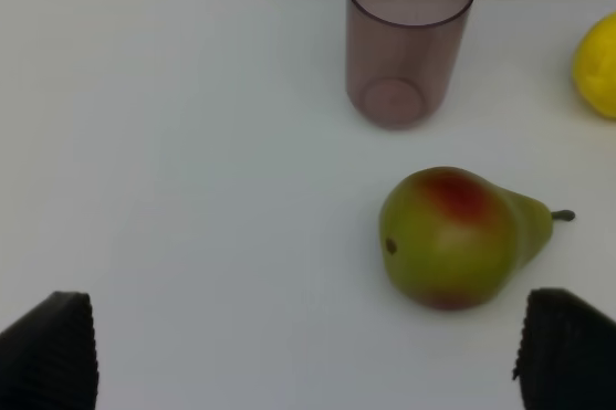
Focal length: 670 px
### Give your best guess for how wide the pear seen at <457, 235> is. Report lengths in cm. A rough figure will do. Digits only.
6

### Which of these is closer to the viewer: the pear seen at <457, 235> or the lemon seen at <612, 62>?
pear

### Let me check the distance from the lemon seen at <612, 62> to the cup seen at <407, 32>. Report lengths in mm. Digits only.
121

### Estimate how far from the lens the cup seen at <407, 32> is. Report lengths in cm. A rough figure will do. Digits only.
30

